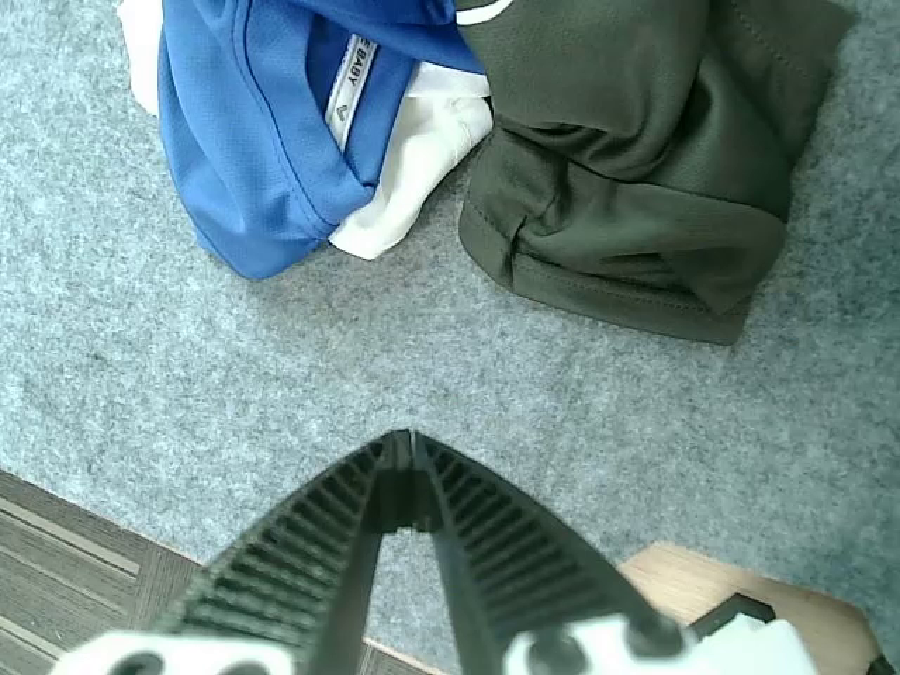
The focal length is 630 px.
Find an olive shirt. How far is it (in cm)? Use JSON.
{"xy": [633, 156], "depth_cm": 21.0}
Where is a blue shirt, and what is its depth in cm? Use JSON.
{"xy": [260, 127], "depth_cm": 22.1}
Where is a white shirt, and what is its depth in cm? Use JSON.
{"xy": [409, 156], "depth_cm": 23.4}
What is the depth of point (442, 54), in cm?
21.5
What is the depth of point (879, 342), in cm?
22.0
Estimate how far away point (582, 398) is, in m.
0.25
